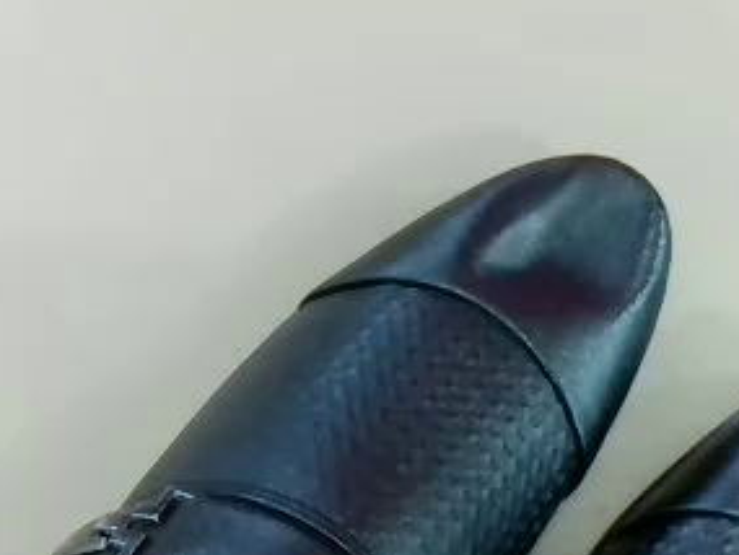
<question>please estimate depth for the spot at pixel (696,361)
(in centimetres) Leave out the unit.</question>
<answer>26.7</answer>
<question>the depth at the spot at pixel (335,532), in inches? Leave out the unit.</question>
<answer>7.2</answer>
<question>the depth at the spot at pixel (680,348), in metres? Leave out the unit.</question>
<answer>0.268</answer>
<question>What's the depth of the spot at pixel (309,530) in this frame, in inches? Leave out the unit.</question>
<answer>7.2</answer>
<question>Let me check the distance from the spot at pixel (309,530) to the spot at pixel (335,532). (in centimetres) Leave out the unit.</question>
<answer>0.5</answer>
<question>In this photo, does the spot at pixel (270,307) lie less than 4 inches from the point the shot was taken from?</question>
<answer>no</answer>
